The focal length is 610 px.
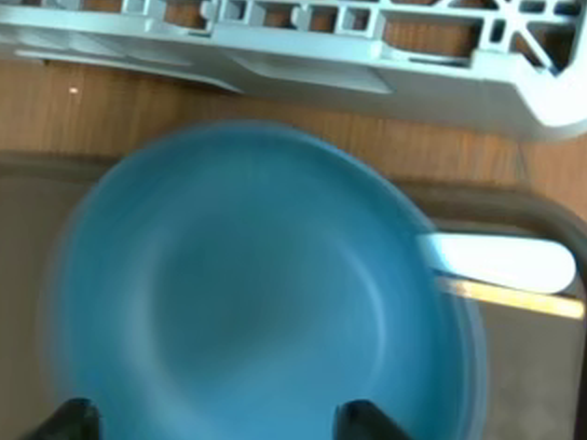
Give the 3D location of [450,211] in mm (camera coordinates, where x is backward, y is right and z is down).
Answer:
(-285, 70, -4)

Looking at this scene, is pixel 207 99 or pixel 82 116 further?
pixel 82 116

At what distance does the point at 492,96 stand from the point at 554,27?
75 mm

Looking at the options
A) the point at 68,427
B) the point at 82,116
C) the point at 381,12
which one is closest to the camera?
the point at 68,427

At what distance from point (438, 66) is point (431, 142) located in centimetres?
10.3

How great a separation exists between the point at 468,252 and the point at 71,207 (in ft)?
0.78

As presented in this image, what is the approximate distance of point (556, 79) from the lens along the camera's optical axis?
0.776ft

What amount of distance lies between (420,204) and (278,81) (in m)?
0.09

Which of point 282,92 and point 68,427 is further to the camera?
point 282,92

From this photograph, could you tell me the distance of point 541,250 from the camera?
26.9cm

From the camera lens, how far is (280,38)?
0.22 metres

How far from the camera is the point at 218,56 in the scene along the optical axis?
0.809 ft

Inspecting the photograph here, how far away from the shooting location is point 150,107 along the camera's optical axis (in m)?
0.35

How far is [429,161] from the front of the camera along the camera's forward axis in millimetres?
293

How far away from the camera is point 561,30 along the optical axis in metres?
0.26

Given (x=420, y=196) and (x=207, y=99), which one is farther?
(x=207, y=99)

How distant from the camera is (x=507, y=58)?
186 millimetres

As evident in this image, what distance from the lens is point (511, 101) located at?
0.694ft

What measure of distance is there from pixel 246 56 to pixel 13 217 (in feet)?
0.79

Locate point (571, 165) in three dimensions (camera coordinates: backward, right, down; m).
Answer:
(-0.271, 0.116, -0.023)

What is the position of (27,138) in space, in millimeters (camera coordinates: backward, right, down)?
(-393, -181, -55)

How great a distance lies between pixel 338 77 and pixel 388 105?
0.124ft

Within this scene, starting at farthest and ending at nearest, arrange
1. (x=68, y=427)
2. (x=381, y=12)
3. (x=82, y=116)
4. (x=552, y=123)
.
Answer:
(x=82, y=116), (x=381, y=12), (x=552, y=123), (x=68, y=427)
